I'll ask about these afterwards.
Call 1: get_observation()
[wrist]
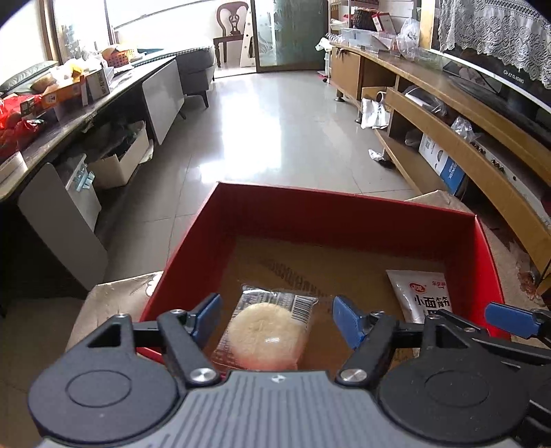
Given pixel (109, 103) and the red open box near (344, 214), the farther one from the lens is pixel (109, 103).
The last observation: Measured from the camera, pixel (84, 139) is 516 mm away.
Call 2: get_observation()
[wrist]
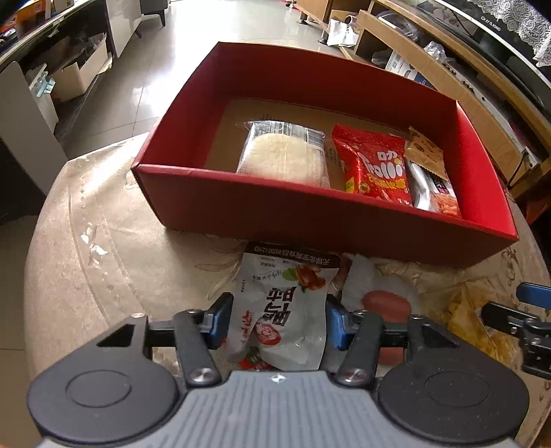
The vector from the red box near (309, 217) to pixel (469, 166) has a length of 191 mm.
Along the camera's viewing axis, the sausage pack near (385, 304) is 150 mm out.
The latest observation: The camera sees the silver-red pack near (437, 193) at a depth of 187 mm.
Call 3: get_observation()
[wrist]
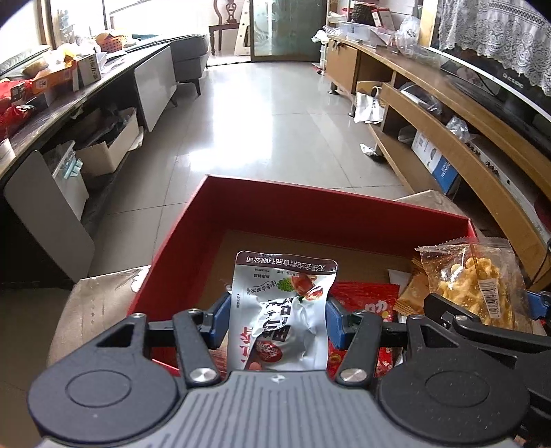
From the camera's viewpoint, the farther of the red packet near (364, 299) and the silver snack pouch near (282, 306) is the red packet.
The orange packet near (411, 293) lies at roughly 199 mm from the camera.
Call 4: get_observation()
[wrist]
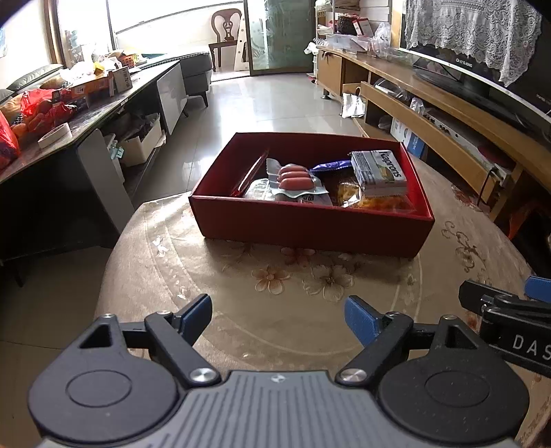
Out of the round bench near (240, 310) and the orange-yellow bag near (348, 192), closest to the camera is the round bench.
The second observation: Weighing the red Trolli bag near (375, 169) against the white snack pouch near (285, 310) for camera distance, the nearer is the white snack pouch.
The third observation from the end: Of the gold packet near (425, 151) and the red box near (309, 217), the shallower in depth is the red box.
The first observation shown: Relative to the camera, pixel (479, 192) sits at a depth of 496 mm.
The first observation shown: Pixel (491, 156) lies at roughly 348 mm from the camera.
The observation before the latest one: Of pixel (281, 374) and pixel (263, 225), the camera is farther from pixel (263, 225).
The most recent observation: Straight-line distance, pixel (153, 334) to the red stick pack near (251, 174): 283 mm.
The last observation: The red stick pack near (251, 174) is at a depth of 334 mm.
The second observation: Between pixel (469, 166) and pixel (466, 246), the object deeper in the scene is pixel (469, 166).
